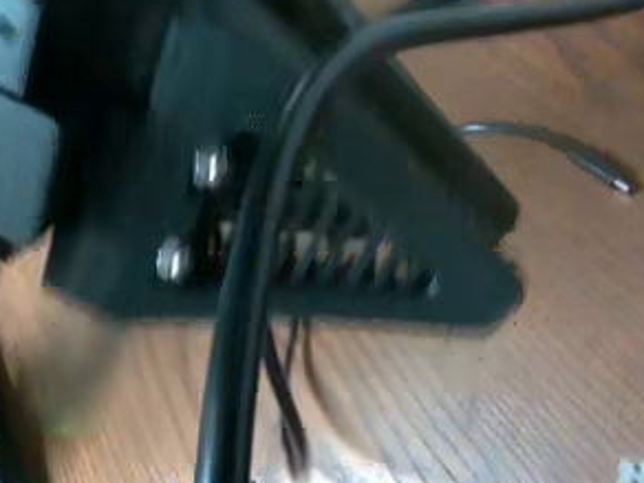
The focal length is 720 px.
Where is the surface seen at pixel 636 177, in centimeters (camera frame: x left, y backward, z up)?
(-12.8, -32.8, 2.6)

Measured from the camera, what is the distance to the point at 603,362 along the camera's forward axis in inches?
12.06

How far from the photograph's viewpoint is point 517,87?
0.371 m

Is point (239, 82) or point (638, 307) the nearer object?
point (239, 82)

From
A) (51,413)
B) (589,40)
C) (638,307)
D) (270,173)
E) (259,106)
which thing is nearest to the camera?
(270,173)

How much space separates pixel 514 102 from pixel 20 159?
29.6cm

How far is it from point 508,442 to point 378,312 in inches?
7.70

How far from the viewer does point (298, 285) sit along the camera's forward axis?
0.139 m

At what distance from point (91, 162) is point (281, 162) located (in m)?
0.044

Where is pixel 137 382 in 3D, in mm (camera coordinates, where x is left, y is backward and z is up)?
(113, -427, -87)

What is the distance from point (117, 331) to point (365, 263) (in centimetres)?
34.5

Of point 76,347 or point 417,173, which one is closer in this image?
point 417,173

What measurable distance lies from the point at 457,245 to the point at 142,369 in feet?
1.077

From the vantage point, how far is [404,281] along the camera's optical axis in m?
0.140

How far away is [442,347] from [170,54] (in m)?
0.252

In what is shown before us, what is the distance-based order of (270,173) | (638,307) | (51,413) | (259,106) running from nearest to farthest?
(270,173), (259,106), (638,307), (51,413)

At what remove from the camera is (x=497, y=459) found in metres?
0.311

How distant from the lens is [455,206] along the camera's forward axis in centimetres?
14.1

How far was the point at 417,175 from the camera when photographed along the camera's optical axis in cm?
13.7

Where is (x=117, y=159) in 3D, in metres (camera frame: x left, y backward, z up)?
(0.036, -0.122, 0.014)

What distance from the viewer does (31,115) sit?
108mm

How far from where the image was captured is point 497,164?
361 millimetres

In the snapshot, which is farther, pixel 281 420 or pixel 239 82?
pixel 281 420
